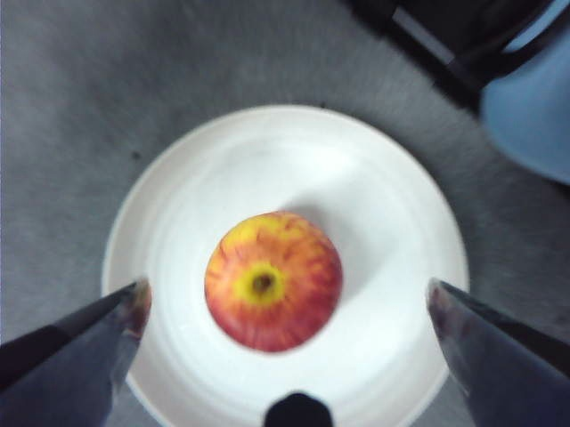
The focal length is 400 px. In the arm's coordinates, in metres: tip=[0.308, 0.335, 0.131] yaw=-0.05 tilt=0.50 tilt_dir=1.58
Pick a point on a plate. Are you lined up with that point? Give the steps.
Plate: pixel (312, 162)
Spot straight below the gripper: (293, 284)
Offset right in the image: about 0.008 m
Offset up in the image: about 0.071 m
Image right, in the arm's axes = (cos(yaw), sin(yaw)) = (cos(-0.05), sin(-0.05)) = (0.999, -0.050)
Image up, in the arm's axes = (-sin(yaw), cos(yaw)) = (0.050, 0.999)
Move = offset right * image right + offset up * image up = 0.008 * (0.999, -0.050) + 0.071 * (0.050, 0.999) = (0.012, 0.071) m
Target = tip + move = (0.308, 0.335) + (0.012, 0.071) = (0.320, 0.406) m
Length of the move = sqrt(0.012^2 + 0.071^2) = 0.072 m
Lined up (within 0.02 m)? 0.072 >= 0.02, so no
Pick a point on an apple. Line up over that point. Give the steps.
Apple: pixel (273, 279)
Spot straight below the gripper: (293, 284)
Offset right in the image: about -0.009 m
Offset up in the image: about 0.002 m
Image right, in the arm's axes = (cos(yaw), sin(yaw)) = (cos(-0.05), sin(-0.05)) = (0.999, -0.050)
Image up, in the arm's axes = (-sin(yaw), cos(yaw)) = (0.050, 0.999)
Move = offset right * image right + offset up * image up = -0.009 * (0.999, -0.050) + 0.002 * (0.050, 0.999) = (-0.009, 0.002) m
Target = tip + move = (0.308, 0.335) + (-0.009, 0.002) = (0.299, 0.337) m
Length of the move = sqrt((-0.009)^2 + 0.002^2) = 0.009 m
Already lined up (within 0.02 m)? 0.009 < 0.02, so yes
